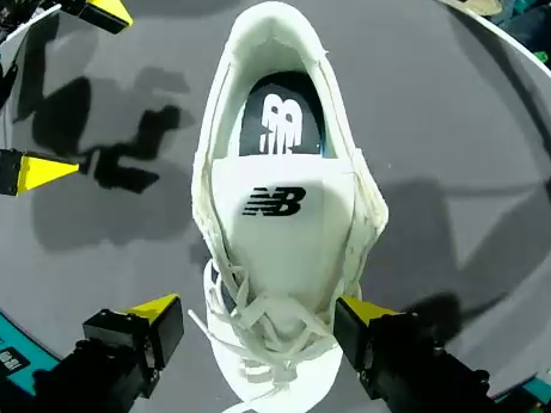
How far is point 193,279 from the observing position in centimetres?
20.9

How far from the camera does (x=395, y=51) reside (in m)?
0.222

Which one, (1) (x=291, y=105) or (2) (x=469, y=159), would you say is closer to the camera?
(1) (x=291, y=105)

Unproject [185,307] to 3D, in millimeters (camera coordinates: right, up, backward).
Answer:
(-81, -92, -208)

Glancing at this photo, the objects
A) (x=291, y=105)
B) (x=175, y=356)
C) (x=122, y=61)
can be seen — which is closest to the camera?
(x=291, y=105)

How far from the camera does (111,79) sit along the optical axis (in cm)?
22.4

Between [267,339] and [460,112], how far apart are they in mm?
296

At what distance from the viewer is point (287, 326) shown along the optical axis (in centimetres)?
11.2

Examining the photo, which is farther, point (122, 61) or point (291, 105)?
point (122, 61)

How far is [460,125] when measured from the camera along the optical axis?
0.216m

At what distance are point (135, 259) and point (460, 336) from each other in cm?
35.8

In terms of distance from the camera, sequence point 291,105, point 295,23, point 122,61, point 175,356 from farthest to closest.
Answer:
point 122,61
point 175,356
point 291,105
point 295,23

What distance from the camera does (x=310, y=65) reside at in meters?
0.122

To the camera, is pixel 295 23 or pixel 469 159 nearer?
pixel 295 23

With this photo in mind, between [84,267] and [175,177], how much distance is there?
5.84 inches

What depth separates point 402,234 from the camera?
0.688ft

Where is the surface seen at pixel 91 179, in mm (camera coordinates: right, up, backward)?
(-195, 29, -216)

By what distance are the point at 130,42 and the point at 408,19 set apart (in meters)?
0.354

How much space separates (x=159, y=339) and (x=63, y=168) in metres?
0.099

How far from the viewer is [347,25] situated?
225mm

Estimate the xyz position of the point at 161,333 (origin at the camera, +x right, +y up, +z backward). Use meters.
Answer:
(-0.040, -0.045, -0.074)

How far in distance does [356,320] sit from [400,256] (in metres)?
0.156

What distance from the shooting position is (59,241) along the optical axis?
0.696 feet
